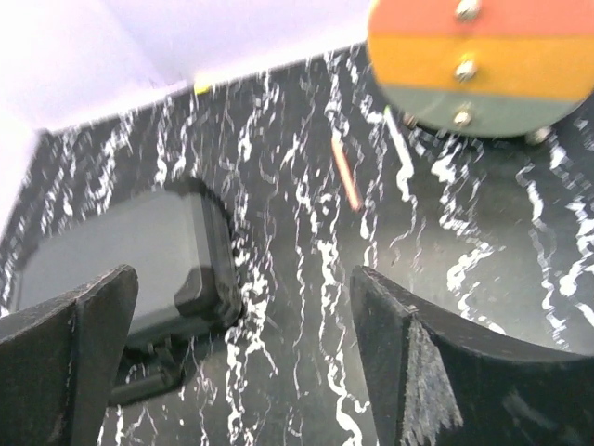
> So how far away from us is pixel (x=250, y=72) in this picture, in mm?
774 millimeters
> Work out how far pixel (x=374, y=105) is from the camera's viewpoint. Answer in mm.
637 millimeters
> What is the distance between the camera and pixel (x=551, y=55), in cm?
39.3 centimeters
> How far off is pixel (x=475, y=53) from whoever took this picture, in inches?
16.7 inches
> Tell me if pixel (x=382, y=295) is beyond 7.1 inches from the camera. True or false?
false
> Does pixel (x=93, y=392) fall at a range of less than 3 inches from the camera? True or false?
false
